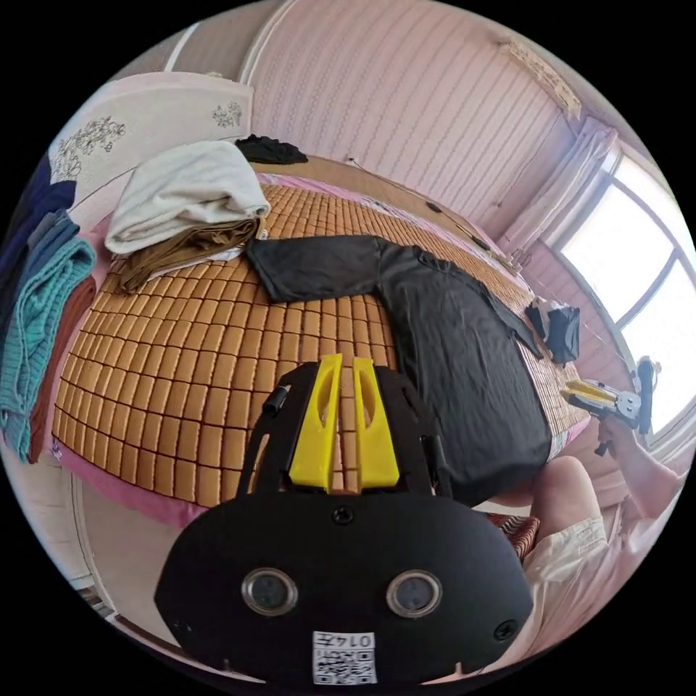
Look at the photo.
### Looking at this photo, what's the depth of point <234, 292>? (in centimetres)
approximately 27.4 cm

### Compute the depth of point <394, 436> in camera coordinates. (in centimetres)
approximately 7.5 cm

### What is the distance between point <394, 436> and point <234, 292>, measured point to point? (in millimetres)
approximately 306 mm

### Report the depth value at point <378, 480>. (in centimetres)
approximately 6.0 cm

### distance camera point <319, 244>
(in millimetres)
approximately 408 mm

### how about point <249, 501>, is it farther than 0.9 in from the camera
yes

